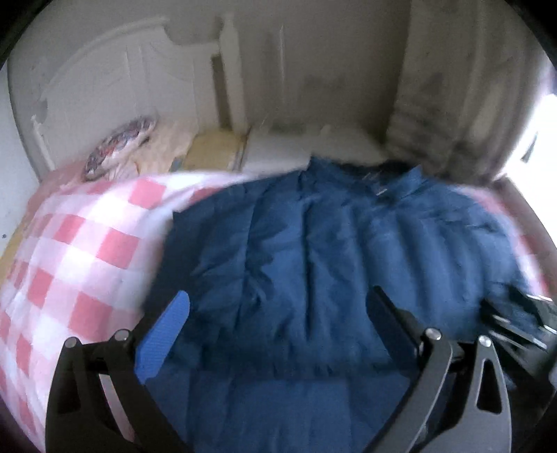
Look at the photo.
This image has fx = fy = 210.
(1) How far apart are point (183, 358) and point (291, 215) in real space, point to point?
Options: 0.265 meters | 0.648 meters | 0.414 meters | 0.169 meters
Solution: 0.169 meters
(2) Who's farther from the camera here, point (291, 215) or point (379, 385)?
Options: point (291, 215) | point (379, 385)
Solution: point (291, 215)
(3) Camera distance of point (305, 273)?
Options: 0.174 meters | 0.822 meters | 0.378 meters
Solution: 0.174 meters
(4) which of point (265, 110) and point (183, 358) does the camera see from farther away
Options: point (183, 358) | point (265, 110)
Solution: point (265, 110)
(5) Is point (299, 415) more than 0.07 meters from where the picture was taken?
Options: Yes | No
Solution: Yes
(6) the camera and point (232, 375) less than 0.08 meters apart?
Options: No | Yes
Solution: No
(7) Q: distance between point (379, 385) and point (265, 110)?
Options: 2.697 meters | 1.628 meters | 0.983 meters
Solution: 0.983 meters
